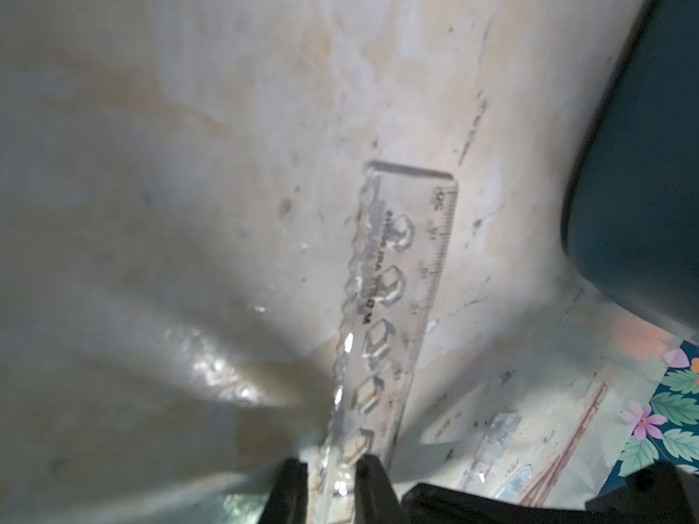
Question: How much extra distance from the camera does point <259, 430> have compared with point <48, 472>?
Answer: 0.024 m

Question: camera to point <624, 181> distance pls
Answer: 0.122 m

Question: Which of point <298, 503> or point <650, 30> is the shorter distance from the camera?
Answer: point <298, 503>

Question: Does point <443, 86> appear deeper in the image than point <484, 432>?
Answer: no

